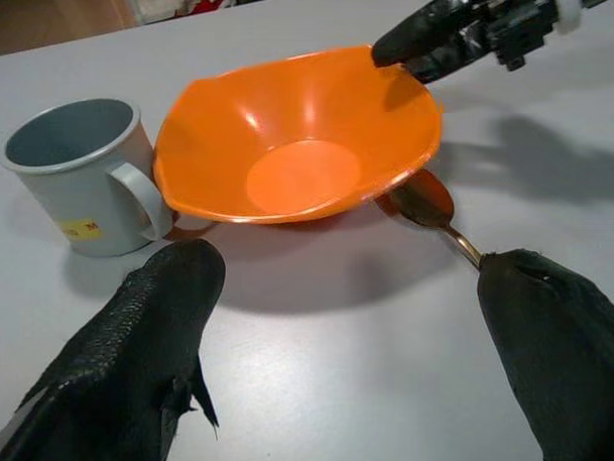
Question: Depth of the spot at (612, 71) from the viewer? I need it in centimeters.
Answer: The z-distance from the camera to the spot at (612, 71) is 37.8 cm.

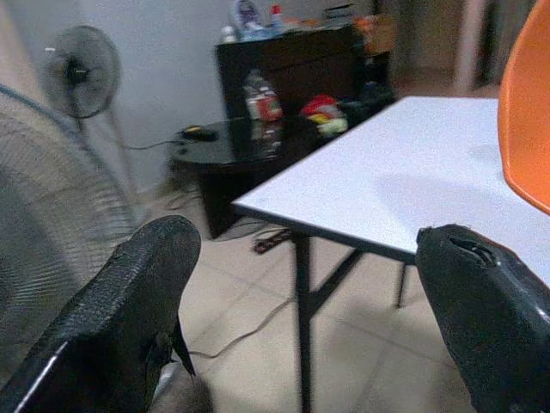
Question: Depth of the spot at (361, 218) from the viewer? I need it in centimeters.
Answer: The z-distance from the camera to the spot at (361, 218) is 44.6 cm.

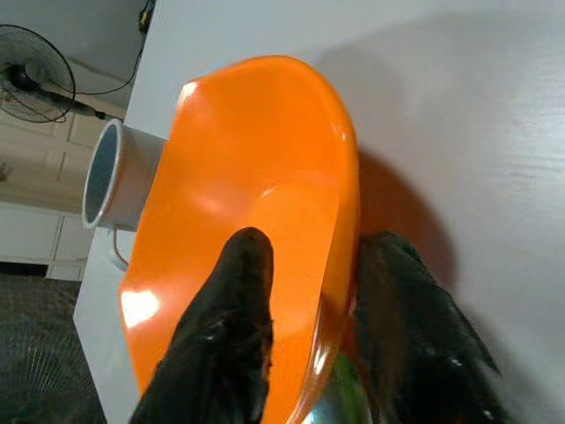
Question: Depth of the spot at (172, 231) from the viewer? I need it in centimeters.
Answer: The z-distance from the camera to the spot at (172, 231) is 25.6 cm.

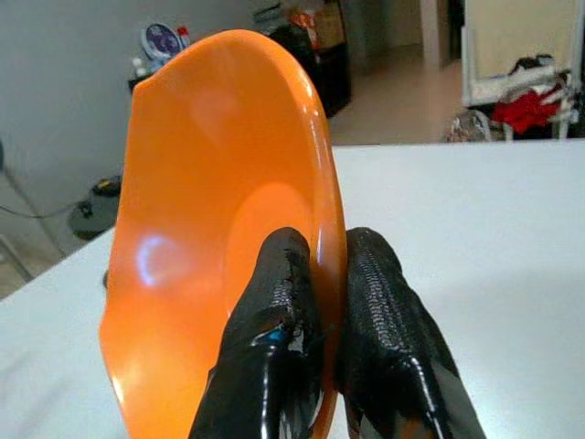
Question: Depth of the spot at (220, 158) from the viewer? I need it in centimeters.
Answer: The z-distance from the camera to the spot at (220, 158) is 18.1 cm.

